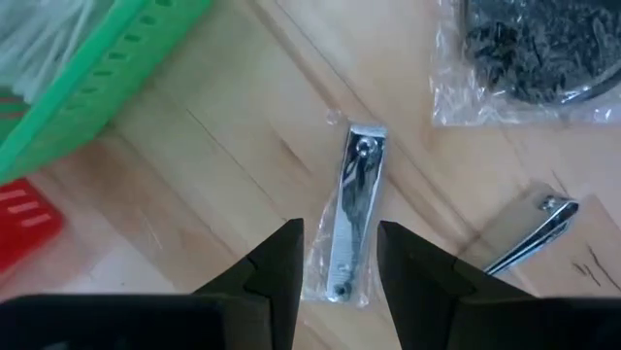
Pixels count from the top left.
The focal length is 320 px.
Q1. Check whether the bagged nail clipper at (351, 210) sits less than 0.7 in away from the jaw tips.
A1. No.

